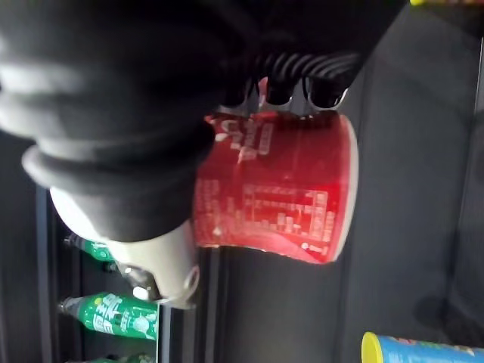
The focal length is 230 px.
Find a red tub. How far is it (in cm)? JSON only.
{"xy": [279, 188], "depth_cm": 9.1}
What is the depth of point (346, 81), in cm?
8.8
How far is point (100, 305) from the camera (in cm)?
39.8
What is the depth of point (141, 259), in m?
0.075
